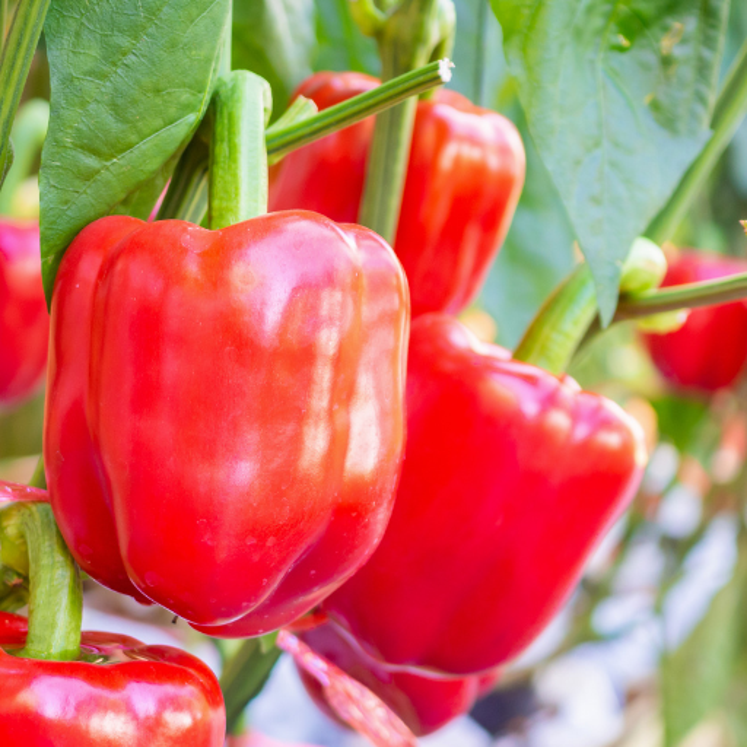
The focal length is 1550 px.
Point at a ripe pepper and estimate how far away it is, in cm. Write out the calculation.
Pixel: (225, 410)
Endpoints: (207, 629), (242, 223)
Span in the image = √((242 − 207)² + (629 − 223)²) = 408 px
Actual span ≈ 9.0 cm
Depth = focal length × actual span / span in the image = 1550 × 9.0 / 408 = 34.2 cm
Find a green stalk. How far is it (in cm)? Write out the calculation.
Pixel: (356, 108)
Endpoints: (267, 148), (451, 66)
Span in the image = √((451 − 267)² + (148 − 66)²) = 201 px
Actual span ≈ 4.6 cm
Depth = focal length × actual span / span in the image = 1550 × 4.6 / 201 = 35.5 cm
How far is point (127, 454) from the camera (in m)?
0.342
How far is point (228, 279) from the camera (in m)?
0.338
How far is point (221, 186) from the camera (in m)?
0.358
